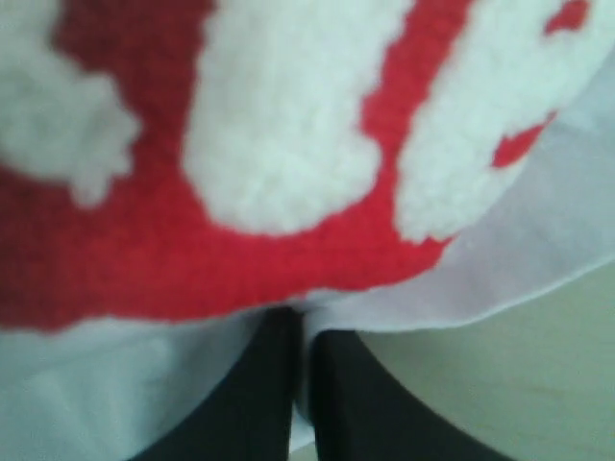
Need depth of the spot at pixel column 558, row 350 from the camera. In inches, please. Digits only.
3.8
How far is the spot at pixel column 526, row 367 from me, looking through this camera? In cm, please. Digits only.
9.9
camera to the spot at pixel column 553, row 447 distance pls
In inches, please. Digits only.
3.8
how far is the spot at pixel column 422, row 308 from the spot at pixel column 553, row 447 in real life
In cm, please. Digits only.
3.6
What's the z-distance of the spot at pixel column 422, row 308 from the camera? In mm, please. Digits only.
106
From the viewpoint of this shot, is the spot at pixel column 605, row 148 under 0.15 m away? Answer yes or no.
yes
